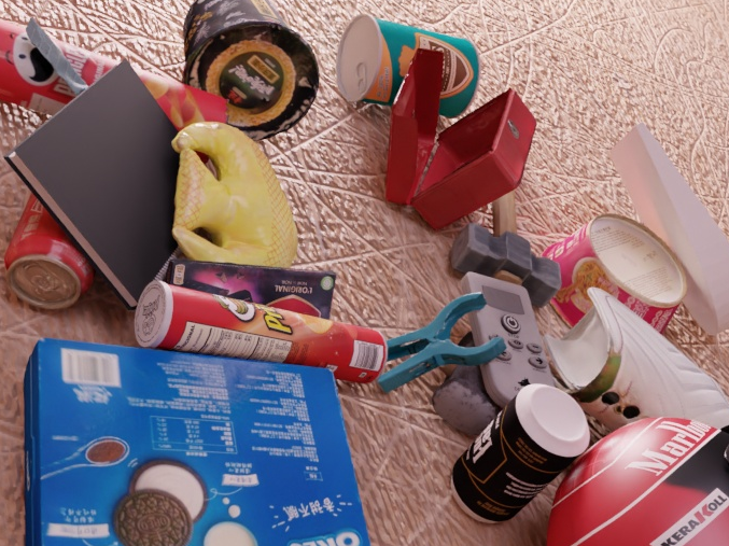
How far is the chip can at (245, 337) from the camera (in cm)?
81.9
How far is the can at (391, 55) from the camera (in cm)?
118.5
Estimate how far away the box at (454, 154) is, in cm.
109.9
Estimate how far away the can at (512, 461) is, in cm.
84.4
